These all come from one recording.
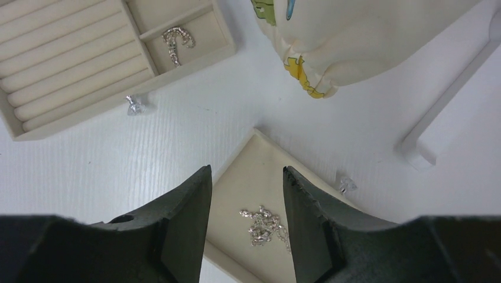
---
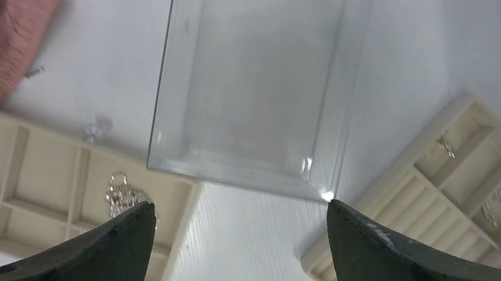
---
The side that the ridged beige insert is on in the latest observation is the right.
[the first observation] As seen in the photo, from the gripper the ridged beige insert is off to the left.
